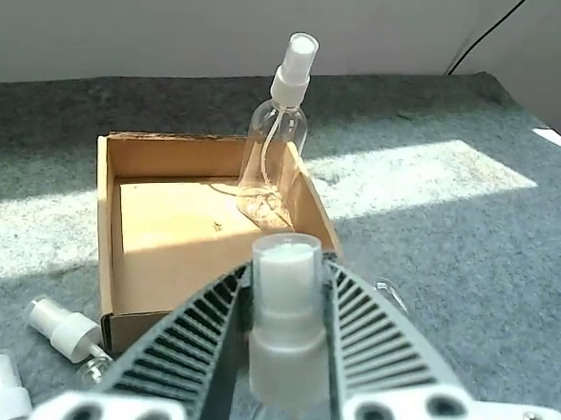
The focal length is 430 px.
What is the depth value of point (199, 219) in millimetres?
333 millimetres
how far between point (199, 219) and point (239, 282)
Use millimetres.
214 millimetres
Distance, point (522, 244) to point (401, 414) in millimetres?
387 millimetres
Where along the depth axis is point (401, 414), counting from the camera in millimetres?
71 millimetres
